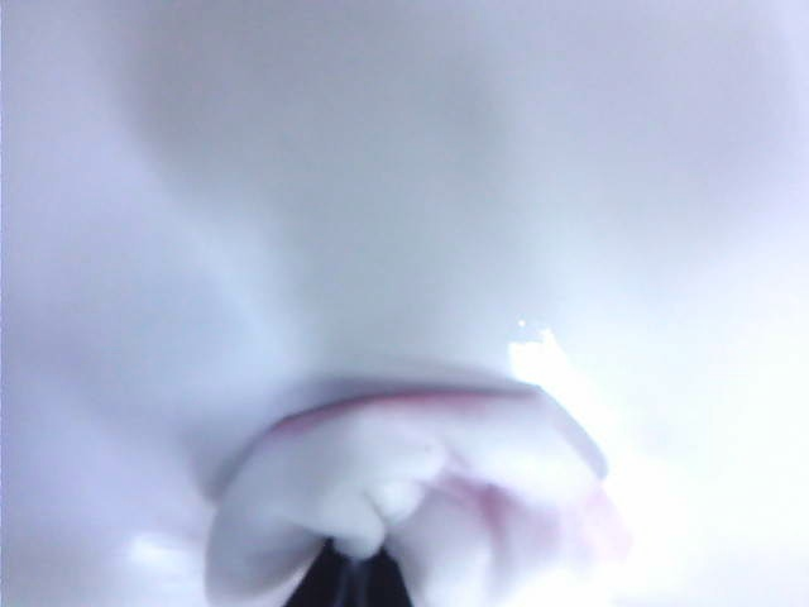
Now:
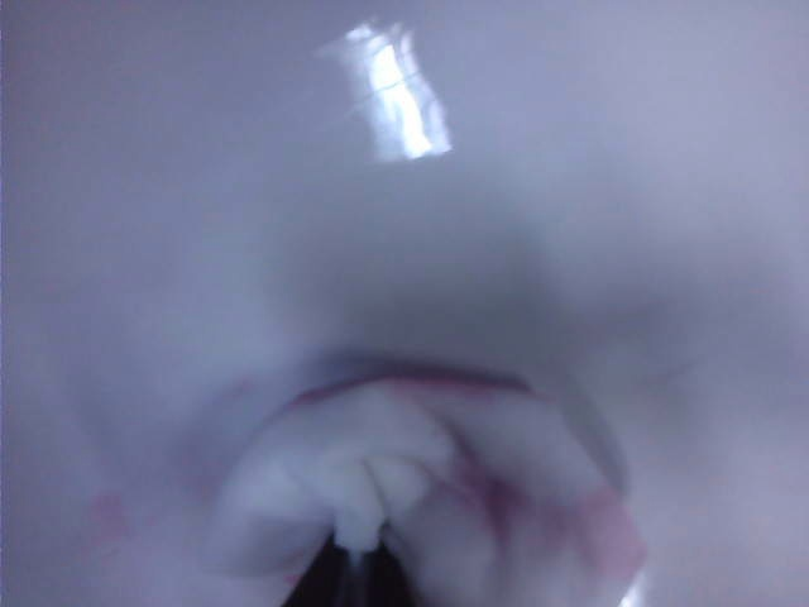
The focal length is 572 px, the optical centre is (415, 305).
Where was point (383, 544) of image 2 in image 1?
on the gripper
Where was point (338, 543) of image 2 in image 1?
on the gripper
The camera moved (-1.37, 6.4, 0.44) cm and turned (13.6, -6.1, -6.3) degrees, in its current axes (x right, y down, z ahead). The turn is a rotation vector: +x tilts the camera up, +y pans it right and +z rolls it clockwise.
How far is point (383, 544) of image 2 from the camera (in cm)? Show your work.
Match in image 1: it moves with the camera, so can't triangulate
Depth by eye ≈ 8.7 cm
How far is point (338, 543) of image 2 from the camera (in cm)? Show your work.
Match in image 1: it moves with the camera, so can't triangulate
Depth by eye ≈ 8.7 cm
